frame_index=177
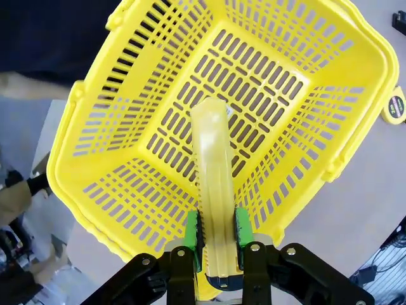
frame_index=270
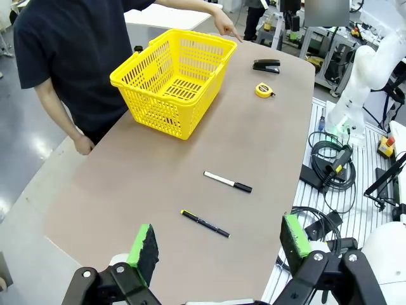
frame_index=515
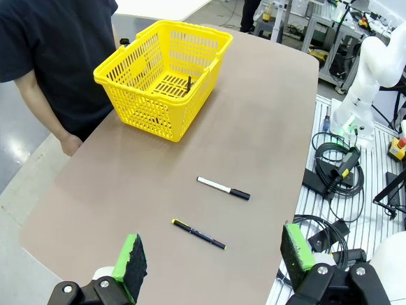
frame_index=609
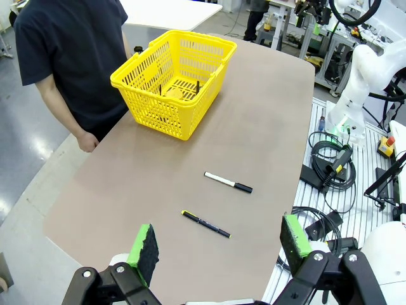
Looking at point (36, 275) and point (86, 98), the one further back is point (36, 275).
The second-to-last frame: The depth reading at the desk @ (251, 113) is 77.5 cm.
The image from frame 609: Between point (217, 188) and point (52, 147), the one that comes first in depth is point (217, 188).
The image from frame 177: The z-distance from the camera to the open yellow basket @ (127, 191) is 32.1 cm.
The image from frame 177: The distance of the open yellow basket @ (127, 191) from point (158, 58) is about 19.3 cm.
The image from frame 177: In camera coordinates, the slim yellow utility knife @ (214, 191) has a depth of 13.4 cm.
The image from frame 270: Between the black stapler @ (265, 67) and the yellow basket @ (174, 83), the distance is 40.9 cm.
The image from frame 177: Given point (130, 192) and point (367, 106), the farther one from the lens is point (130, 192).
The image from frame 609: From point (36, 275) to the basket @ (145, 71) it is 152.8 cm.
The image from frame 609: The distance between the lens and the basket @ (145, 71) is 68.3 cm.
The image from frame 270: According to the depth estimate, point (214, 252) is 50.3 cm from the camera.
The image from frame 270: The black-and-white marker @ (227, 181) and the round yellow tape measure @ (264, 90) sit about 40.9 cm from each other.
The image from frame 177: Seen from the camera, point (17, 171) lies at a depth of 178.1 cm.
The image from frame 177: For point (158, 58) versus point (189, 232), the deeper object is point (158, 58).
